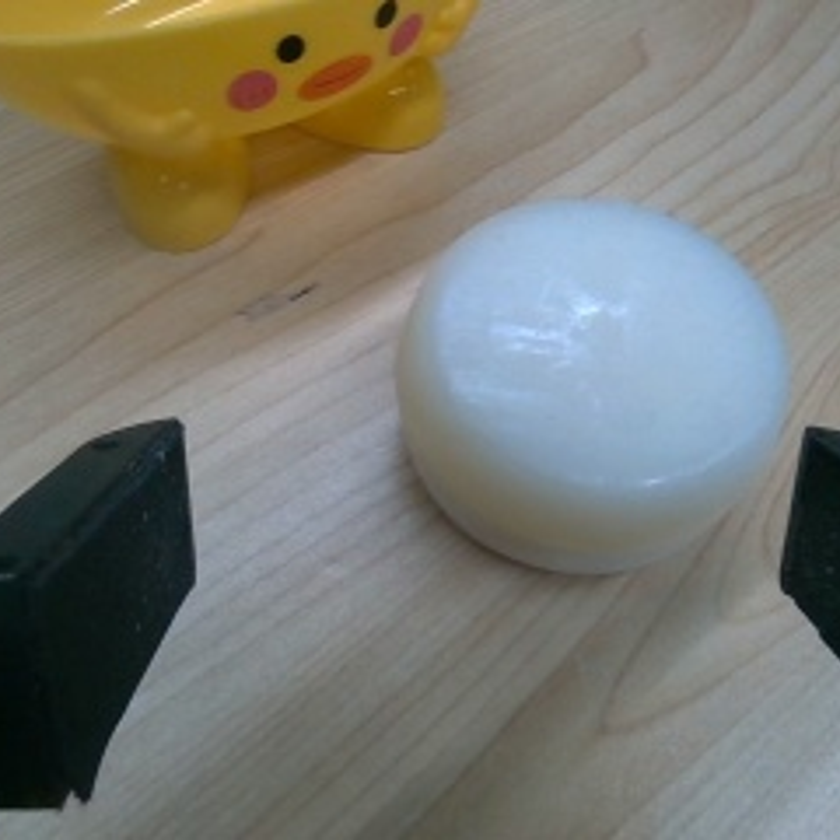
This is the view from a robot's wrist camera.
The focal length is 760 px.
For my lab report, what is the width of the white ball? ~63 millimeters
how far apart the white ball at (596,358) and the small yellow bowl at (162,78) ~89 millimeters
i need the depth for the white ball ~122 millimeters
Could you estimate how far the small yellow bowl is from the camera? ~133 millimeters
